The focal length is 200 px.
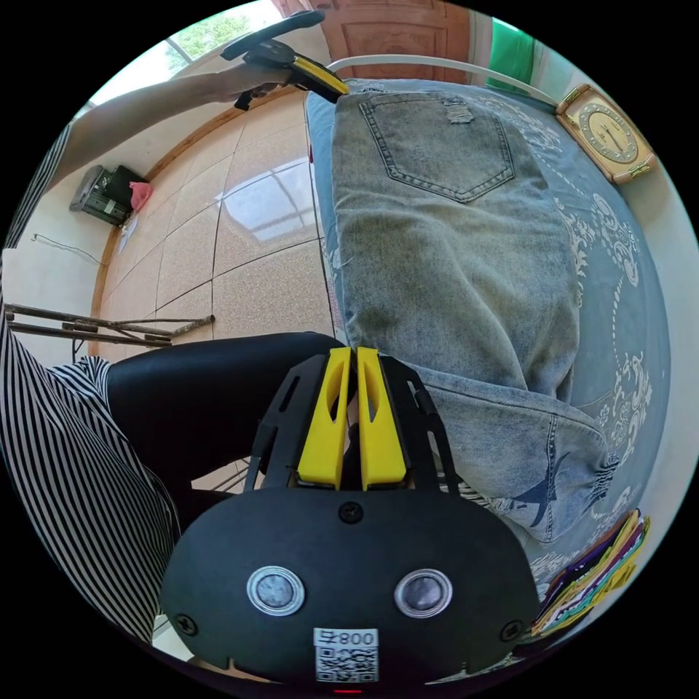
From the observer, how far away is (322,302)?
2.853 ft

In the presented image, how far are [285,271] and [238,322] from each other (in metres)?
0.346

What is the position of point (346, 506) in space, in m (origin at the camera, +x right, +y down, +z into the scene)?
(0.000, 0.040, 0.047)

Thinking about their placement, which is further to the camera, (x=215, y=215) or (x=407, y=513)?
(x=215, y=215)

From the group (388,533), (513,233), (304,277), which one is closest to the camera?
(388,533)

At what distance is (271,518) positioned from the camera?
0.042 m

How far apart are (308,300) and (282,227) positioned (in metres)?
0.463

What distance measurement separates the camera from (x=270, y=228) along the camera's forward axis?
931 millimetres

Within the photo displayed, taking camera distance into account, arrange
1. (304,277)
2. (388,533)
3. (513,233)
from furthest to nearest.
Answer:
1. (304,277)
2. (513,233)
3. (388,533)

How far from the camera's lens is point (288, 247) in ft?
2.980

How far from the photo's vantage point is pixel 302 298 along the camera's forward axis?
0.885 metres

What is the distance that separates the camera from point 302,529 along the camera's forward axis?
1.60 inches

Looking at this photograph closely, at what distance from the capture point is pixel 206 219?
101.3 centimetres

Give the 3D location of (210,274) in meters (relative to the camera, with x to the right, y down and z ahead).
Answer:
(-0.803, -0.489, 0.983)

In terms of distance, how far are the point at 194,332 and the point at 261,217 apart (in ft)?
2.494

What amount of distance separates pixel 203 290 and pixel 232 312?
0.975 ft

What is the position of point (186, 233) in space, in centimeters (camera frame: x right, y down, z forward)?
(-116.2, -90.0, 104.0)

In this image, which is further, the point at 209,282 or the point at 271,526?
the point at 209,282

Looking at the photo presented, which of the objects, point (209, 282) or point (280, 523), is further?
point (209, 282)

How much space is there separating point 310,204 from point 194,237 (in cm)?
87.2

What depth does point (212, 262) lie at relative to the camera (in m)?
0.986

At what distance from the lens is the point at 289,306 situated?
2.933 ft
